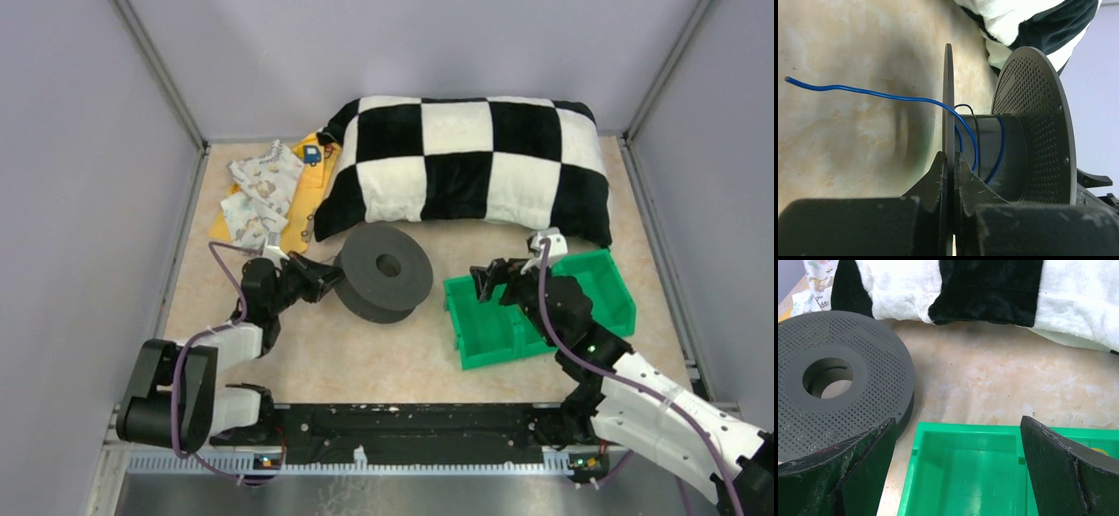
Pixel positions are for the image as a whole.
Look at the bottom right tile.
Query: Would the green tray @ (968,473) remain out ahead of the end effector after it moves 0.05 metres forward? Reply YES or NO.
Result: NO
